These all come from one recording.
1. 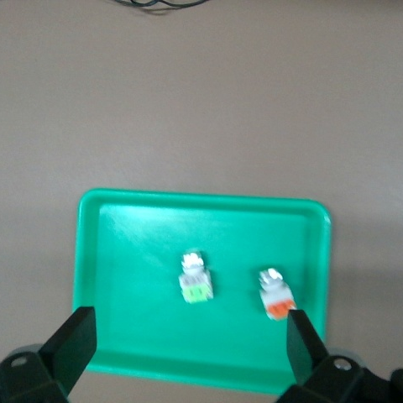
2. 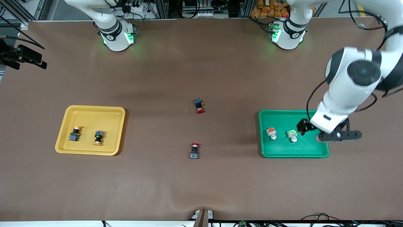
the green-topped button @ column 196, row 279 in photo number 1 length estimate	6 cm
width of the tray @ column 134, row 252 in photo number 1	34 cm
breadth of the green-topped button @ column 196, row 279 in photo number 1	4 cm
